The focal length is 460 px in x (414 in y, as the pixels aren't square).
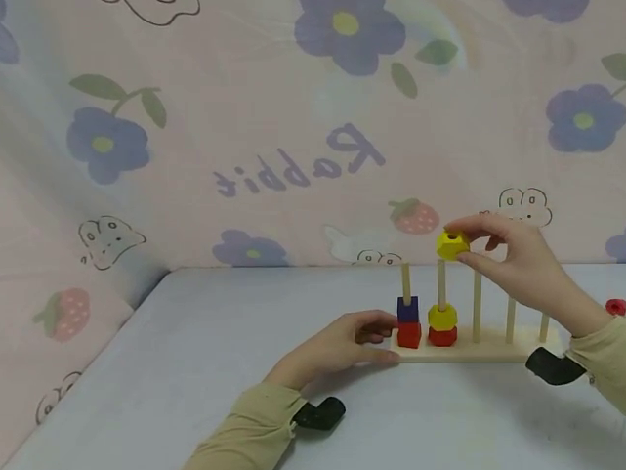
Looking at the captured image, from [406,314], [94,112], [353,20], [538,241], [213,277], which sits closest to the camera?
[538,241]

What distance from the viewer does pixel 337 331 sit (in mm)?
555

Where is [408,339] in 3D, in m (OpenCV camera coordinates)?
(0.117, 0.144, 0.565)

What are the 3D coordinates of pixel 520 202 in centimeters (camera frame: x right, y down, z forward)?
(29.2, -4.9, 60.4)

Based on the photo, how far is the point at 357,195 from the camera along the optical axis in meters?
0.64

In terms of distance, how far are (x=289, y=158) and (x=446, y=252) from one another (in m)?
0.26

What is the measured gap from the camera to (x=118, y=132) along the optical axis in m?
0.65

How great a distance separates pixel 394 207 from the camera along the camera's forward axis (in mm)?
646

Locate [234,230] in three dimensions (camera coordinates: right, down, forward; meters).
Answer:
(-0.115, -0.009, 0.759)

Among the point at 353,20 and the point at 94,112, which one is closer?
the point at 353,20

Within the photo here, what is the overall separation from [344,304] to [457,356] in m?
0.23

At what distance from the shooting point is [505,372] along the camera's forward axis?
0.52 m

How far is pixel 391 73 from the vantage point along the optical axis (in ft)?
1.63

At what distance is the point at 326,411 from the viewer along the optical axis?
1.688 feet

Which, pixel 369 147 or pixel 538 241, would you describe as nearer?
pixel 538 241

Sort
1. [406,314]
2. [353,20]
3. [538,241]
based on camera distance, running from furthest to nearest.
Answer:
1. [406,314]
2. [353,20]
3. [538,241]

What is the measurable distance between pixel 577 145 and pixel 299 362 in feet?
1.47

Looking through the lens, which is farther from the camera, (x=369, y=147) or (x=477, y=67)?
(x=369, y=147)

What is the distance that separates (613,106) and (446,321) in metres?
0.36

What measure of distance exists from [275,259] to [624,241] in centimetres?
55.6

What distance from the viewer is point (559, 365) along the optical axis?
0.39 meters

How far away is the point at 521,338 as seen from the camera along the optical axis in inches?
21.28

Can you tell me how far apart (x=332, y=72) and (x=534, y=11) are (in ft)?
0.76
